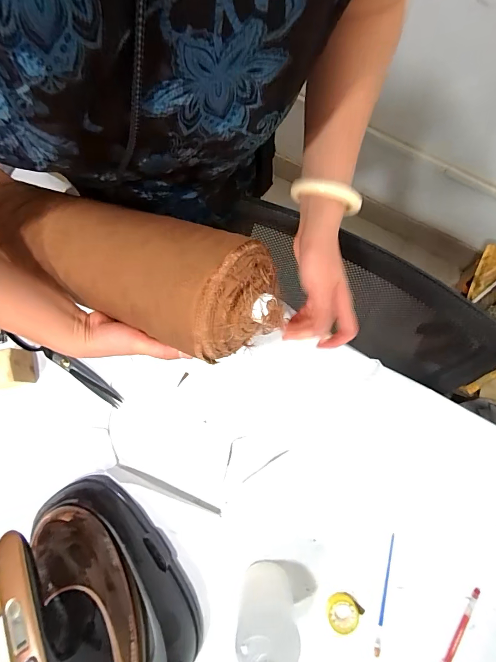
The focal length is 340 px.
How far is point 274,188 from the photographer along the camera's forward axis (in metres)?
0.616

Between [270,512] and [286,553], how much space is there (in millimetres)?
64

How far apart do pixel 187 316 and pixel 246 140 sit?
5.91 inches

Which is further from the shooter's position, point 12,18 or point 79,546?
point 79,546

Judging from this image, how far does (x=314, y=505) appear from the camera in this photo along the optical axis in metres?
0.528

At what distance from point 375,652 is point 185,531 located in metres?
0.324

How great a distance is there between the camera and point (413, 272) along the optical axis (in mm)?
459

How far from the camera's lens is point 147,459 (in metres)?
0.536

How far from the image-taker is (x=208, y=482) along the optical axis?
0.535m

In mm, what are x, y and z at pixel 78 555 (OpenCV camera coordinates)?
(-225, 299, 446)

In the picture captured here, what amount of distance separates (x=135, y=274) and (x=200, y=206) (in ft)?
0.774

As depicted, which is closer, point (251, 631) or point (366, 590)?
point (251, 631)

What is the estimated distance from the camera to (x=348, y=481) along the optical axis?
1.746 ft

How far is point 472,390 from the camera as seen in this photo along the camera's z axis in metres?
0.936

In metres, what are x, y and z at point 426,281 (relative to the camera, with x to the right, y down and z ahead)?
(0.240, -0.067, 0.450)

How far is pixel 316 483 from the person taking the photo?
53.2 centimetres

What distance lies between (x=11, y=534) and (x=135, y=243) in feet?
1.219

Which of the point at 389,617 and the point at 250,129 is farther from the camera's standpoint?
the point at 389,617

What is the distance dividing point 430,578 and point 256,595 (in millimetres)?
284

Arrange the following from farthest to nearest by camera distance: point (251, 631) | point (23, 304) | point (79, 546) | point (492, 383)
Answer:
point (492, 383), point (79, 546), point (251, 631), point (23, 304)

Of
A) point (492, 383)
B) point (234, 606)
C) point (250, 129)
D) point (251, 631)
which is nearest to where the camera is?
point (250, 129)

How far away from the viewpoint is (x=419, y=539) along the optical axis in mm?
517

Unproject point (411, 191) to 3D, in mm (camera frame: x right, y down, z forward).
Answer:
(578, -493, 1186)
